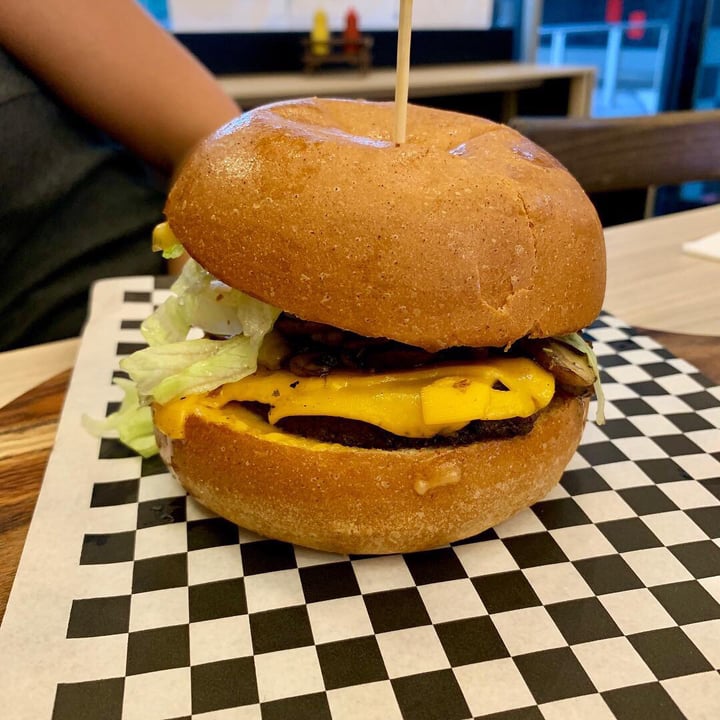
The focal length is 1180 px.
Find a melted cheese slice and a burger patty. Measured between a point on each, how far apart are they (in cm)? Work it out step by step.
Melted cheese slice: at (377, 397), depth ≈ 30.6 cm
Burger patty: at (387, 438), depth ≈ 30.7 cm
Gap in the image plane ≈ 1.1 cm
Depth gap = 30.7 − 30.6 = 0.1 cm
Straight-line distance = √(gap in the image plane² + depth gap²) = √(1.1² + 0.1²) = 1.1 cm
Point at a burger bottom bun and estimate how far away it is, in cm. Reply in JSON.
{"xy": [373, 483], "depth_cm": 30.3}
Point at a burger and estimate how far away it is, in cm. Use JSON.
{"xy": [370, 323], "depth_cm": 29.1}
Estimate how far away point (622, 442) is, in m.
0.37
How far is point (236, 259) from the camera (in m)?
0.30
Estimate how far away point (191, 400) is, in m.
0.32
